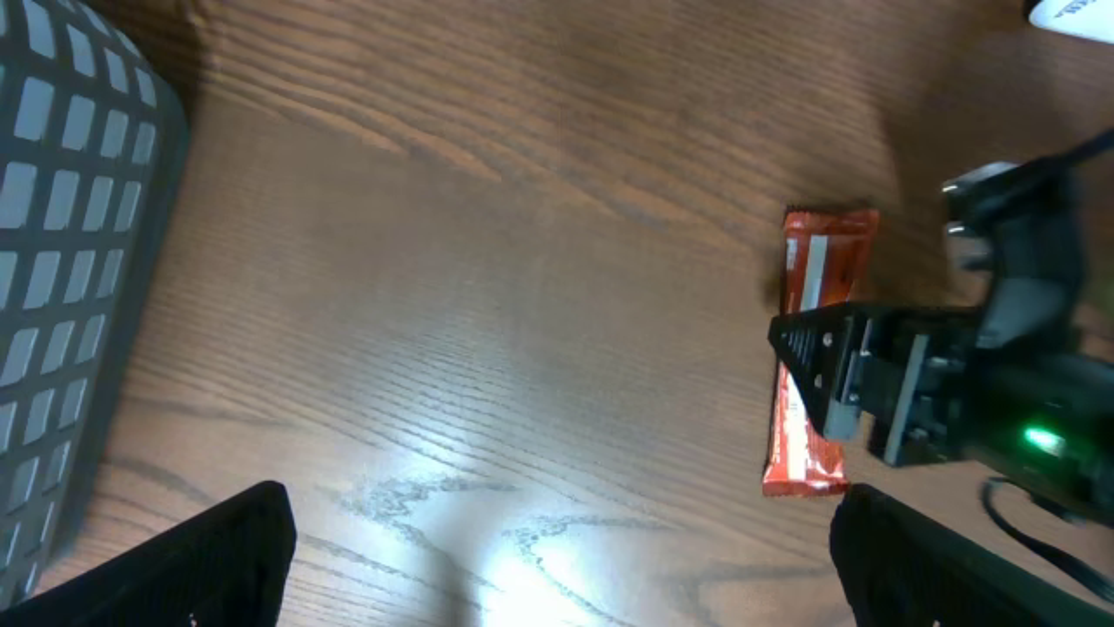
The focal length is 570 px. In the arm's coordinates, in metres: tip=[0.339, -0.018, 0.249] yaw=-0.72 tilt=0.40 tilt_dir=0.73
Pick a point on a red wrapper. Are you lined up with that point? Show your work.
Red wrapper: pixel (829, 235)
Going straight down, the gripper lands at: (538, 342)
Gap right in the picture ~ 0.180 m
Gap up in the picture ~ 0.069 m
Picture right, in the arm's axes = (cos(yaw), sin(yaw)) = (cos(-0.72), sin(-0.72)) = (0.752, -0.659)
Picture up, in the arm's axes = (-sin(yaw), cos(yaw)) = (0.659, 0.752)
Move = gap right * picture right + gap up * picture up = 0.180 * (0.752, -0.659) + 0.069 * (0.659, 0.752) = (0.181, -0.067) m
Goal = tip + move = (0.339, -0.018) + (0.181, -0.067) = (0.520, -0.085) m
Length of the move = sqrt(0.181**2 + (-0.067)**2) = 0.193 m
Lined up (within 0.02 m)? 0.193 >= 0.02, so no
